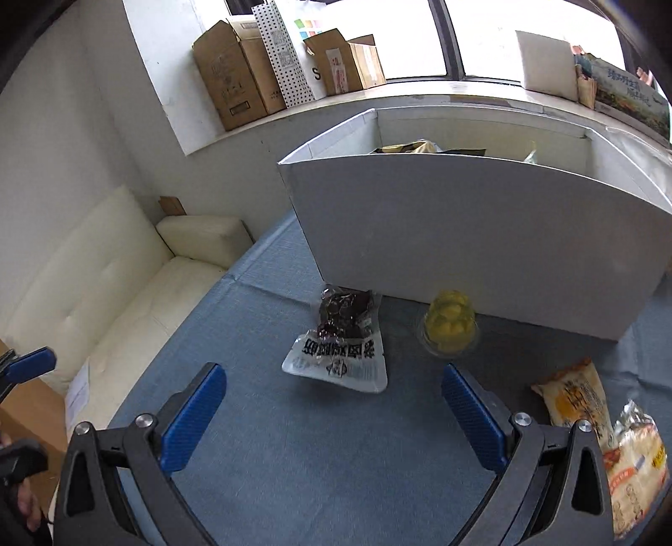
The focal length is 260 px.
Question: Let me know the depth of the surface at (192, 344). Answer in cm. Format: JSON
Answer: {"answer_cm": 24}

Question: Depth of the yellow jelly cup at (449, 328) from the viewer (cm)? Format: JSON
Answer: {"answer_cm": 16}

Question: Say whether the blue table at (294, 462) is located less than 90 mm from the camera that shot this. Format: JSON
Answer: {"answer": false}

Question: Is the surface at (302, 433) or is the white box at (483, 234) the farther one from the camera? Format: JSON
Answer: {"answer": "surface at (302, 433)"}

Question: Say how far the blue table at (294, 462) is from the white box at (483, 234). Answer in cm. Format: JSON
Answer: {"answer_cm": 18}

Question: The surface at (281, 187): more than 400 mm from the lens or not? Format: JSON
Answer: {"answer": true}

